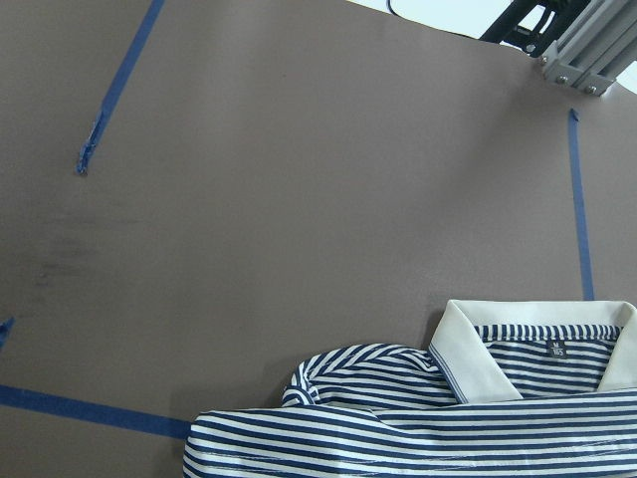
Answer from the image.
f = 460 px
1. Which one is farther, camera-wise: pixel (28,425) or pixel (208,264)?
pixel (208,264)
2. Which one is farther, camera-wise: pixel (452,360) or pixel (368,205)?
pixel (368,205)
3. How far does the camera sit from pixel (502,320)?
about 33.5 cm
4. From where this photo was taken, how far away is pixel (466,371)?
about 31.3 cm
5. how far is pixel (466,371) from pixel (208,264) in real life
about 18.9 cm
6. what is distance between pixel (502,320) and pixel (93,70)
about 36.2 cm
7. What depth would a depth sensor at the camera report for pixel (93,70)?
about 35.7 cm
